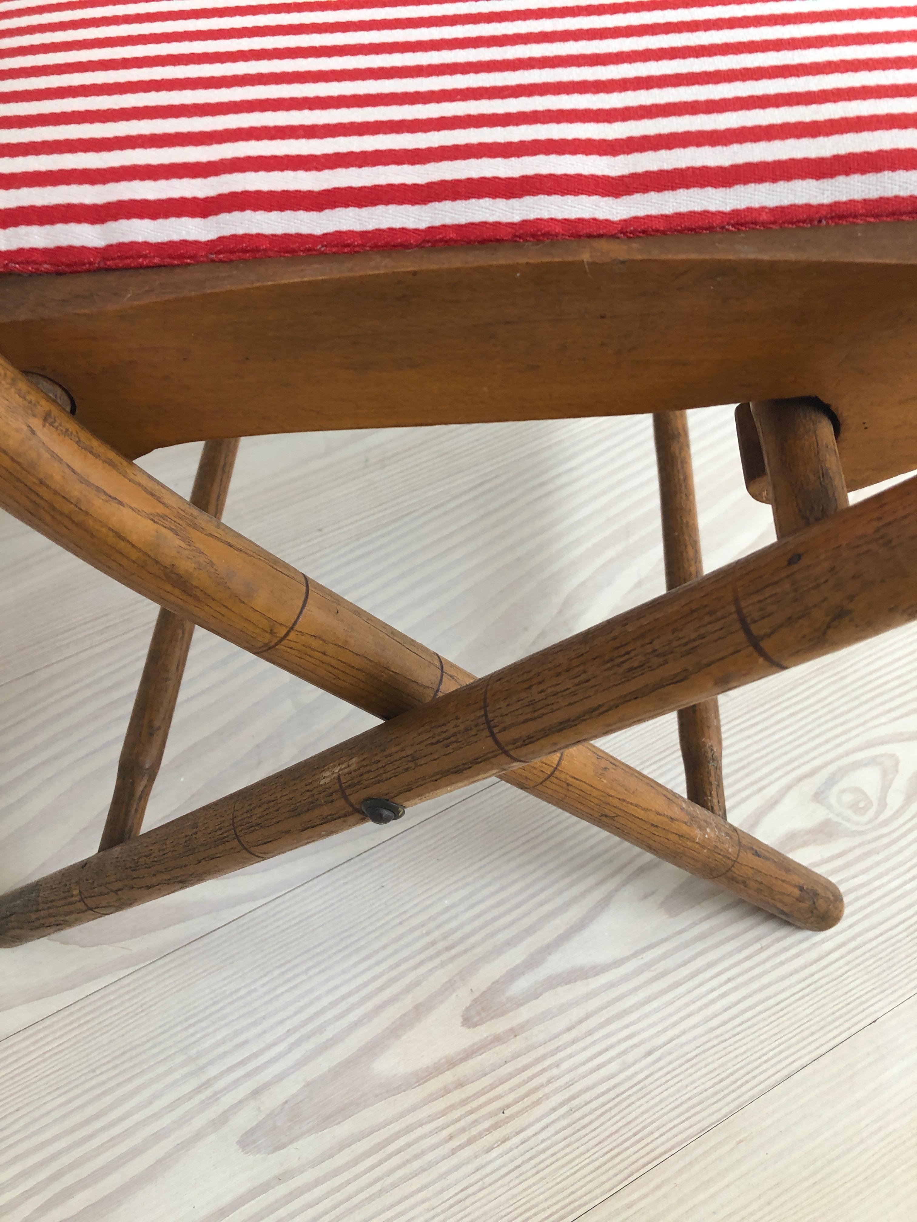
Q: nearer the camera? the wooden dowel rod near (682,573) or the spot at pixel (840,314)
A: The spot at pixel (840,314).
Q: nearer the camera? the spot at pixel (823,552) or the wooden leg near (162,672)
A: The spot at pixel (823,552).
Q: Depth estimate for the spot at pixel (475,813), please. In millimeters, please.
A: Roughly 1047 millimeters.
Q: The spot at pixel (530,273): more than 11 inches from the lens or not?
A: Yep.
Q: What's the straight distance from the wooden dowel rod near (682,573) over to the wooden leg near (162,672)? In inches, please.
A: Roughly 13.0 inches.
